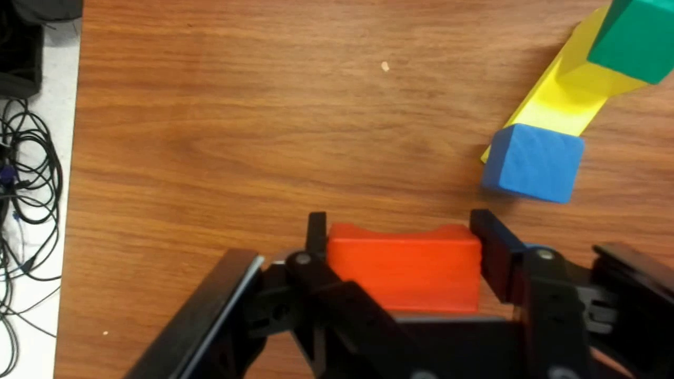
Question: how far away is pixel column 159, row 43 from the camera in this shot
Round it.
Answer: ~0.23 m

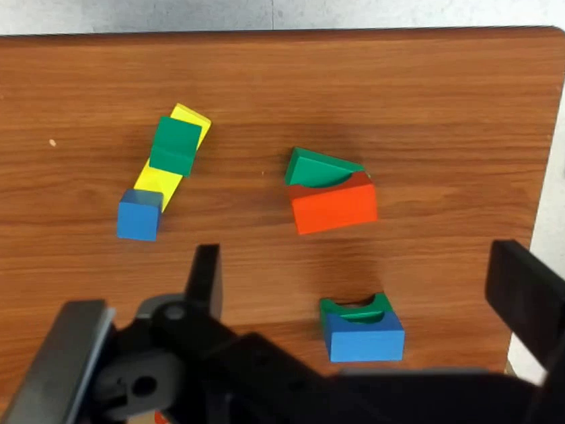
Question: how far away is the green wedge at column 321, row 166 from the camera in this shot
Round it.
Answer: ~0.38 m

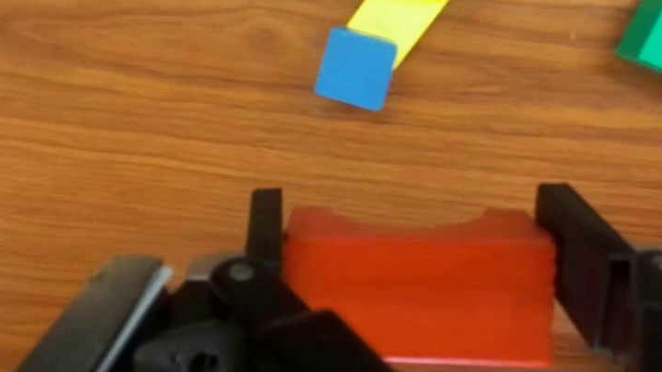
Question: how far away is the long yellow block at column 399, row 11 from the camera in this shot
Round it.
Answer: ~0.31 m

